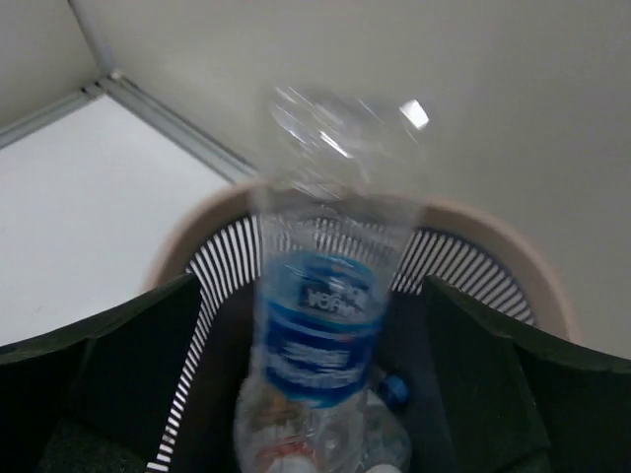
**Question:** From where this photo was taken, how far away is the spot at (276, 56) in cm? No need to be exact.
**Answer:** 46

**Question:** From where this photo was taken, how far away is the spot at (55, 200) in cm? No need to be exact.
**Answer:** 60

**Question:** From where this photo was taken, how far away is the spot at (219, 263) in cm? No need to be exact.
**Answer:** 27

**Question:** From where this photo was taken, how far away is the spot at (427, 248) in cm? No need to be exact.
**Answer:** 29

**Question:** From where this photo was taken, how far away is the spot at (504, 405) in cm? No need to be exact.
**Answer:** 8

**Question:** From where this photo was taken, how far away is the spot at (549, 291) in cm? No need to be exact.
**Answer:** 24

